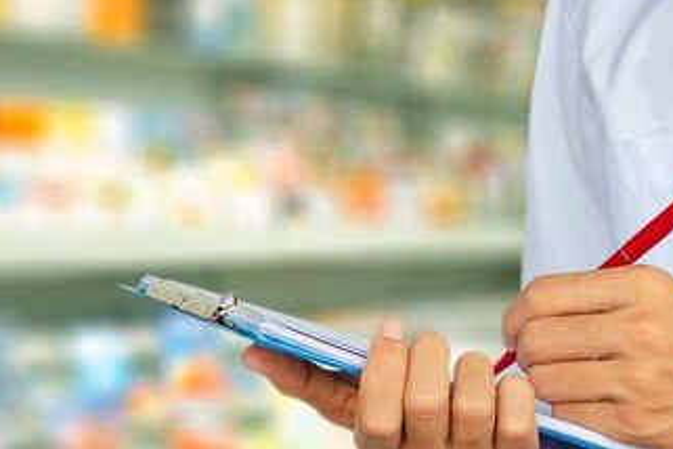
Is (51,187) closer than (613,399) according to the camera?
No

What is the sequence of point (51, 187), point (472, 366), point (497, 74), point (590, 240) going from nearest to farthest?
1. point (472, 366)
2. point (590, 240)
3. point (51, 187)
4. point (497, 74)

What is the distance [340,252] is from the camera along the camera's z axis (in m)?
4.31

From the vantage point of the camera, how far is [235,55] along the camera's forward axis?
13.0 feet

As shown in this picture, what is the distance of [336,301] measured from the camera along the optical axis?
496 centimetres

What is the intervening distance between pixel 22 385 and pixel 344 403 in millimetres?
2705

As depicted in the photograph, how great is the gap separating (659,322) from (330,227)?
3575mm

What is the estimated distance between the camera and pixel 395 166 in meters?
4.75

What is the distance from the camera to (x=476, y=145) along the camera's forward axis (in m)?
5.30

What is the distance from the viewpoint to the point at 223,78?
4.22 meters

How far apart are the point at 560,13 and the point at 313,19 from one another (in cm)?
327

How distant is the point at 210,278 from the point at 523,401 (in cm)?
353

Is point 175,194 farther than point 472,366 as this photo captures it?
Yes

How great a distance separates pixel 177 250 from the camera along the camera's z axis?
3.70 meters

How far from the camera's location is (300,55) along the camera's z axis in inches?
165

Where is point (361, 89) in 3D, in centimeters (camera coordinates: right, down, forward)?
(10, -58, 478)

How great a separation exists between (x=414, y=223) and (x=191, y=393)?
56.1 inches

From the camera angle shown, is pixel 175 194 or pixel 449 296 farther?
pixel 449 296

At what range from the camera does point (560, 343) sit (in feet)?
2.48

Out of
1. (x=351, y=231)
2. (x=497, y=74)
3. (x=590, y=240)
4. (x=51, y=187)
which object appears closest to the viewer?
(x=590, y=240)

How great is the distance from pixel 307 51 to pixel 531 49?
1.74 meters

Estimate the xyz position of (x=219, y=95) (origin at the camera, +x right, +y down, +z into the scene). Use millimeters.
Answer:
(-459, -502, 4234)

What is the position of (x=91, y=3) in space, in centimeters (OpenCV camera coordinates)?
(-80, -72, 351)
